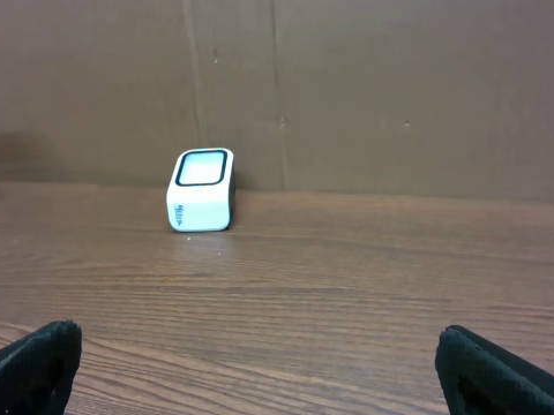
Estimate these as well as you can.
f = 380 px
[request] Depth reading at the scanner?
[A] 342mm [B] 223mm [C] 525mm [D] 805mm
[reply] C
[request] 60mm wide hole, the scanner pass or not
[A] No [B] Yes
[reply] A
